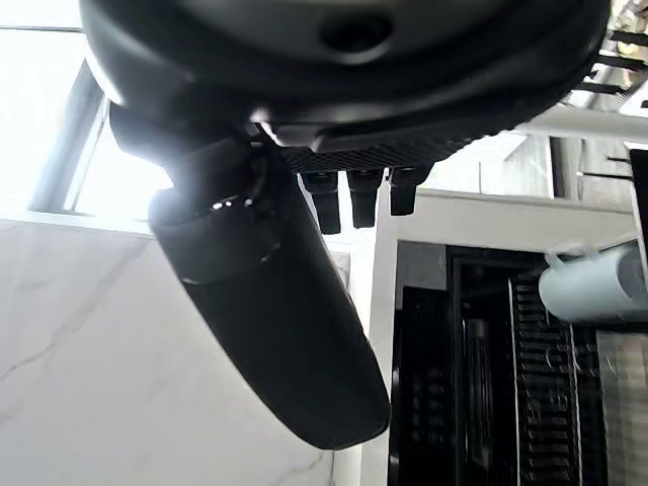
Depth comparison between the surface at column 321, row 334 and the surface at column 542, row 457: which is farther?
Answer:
surface at column 542, row 457
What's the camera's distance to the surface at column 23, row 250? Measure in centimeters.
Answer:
96.3
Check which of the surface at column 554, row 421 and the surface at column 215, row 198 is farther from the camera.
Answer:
surface at column 554, row 421
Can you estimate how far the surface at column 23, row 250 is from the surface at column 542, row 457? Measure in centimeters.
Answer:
141.3
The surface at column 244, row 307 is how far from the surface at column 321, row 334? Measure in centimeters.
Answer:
2.1
